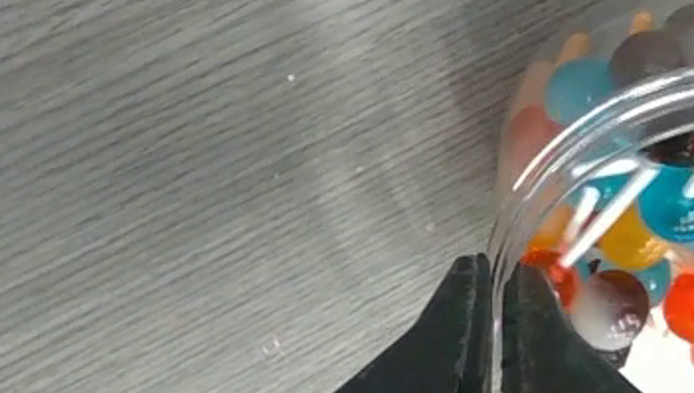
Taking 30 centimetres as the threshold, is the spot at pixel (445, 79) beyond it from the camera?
no

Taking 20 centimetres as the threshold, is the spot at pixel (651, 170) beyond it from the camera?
no

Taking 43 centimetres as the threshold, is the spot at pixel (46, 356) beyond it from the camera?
no

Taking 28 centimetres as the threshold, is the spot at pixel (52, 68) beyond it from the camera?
no

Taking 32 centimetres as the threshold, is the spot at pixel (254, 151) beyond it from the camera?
no

